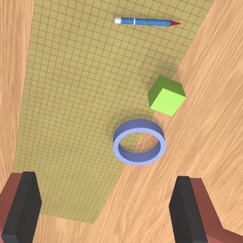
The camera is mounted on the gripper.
Operator: Still short of the pen at column 145, row 21 after the jaws advance 10 centimetres straight ahead? Reply YES or NO.
Robot: YES
Operator: How far is it, along the gripper's heading, from the fingertips to the cube at column 166, row 95 in cm?
Robot: Approximately 25.0 centimetres
Operator: Should you shift left or right to be lined up with the cube at column 166, row 95?
Robot: Right
Operator: Is the gripper lined up with the pen at column 145, row 21 to within 3 centimetres? Reply YES or NO.
Robot: NO
Operator: In image terms, is the roll of tape at column 142, row 156 left of the end effector? Reply YES or NO.
Robot: NO
Operator: how far forward must the claw go to be level with the roll of tape at column 142, row 156
Measure in cm.
Robot: Approximately 28.1 centimetres
